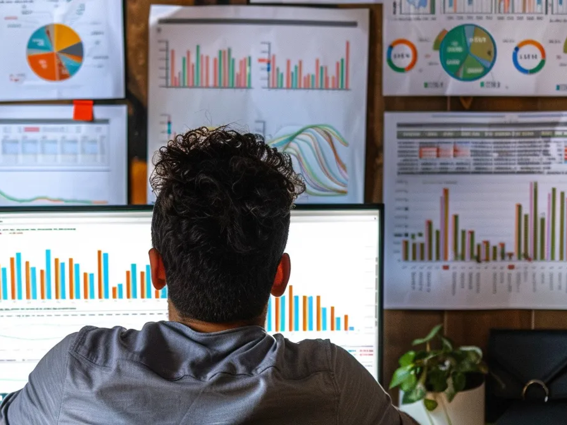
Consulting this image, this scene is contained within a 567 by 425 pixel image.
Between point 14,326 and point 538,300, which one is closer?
point 14,326

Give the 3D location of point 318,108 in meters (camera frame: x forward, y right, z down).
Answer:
(1.76, 0.07, -0.21)

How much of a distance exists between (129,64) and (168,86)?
0.30ft

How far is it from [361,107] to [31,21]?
677 millimetres

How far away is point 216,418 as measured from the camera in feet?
2.94

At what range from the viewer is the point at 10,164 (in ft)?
5.62

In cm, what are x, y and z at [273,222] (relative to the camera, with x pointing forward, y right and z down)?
(101, -1, 1)

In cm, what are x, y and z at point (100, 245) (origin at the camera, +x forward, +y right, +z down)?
(156, -33, 6)

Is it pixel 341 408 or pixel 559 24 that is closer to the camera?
pixel 341 408

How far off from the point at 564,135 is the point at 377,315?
55 cm

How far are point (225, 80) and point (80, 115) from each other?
0.30 m

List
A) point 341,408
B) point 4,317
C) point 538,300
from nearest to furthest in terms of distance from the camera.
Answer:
point 341,408 → point 4,317 → point 538,300

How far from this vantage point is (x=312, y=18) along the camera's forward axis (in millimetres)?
1749

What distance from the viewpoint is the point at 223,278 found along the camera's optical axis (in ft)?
3.28

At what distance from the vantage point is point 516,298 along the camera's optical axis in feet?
6.01

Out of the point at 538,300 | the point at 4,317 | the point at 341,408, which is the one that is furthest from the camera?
the point at 538,300

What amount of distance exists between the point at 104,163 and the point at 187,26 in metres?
0.32

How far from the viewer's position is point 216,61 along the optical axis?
173 centimetres

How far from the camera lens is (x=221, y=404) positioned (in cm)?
90

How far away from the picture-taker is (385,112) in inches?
70.3

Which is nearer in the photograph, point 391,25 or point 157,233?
point 157,233

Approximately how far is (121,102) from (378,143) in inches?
20.7

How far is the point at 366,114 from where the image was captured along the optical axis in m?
1.78
